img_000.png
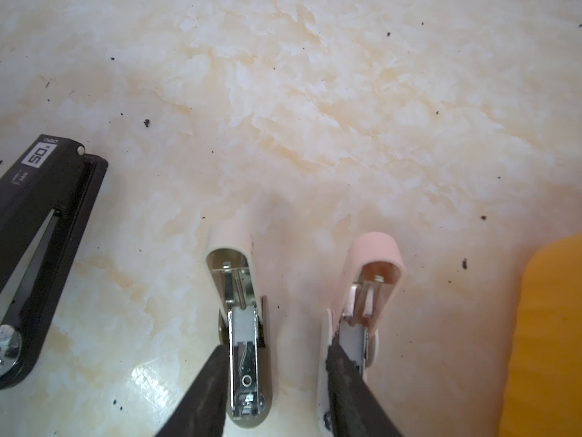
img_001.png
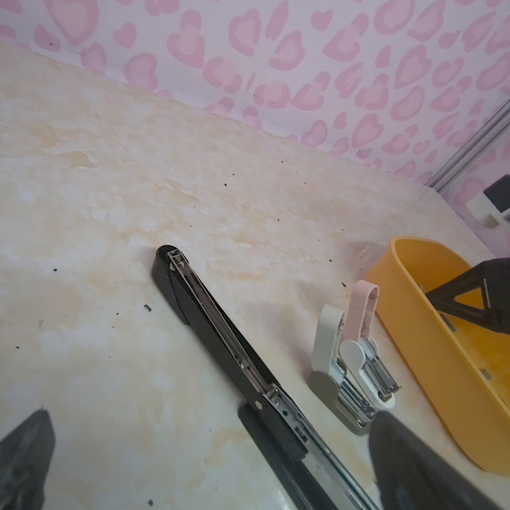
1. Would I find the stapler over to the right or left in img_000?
Left.
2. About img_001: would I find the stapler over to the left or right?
Right.
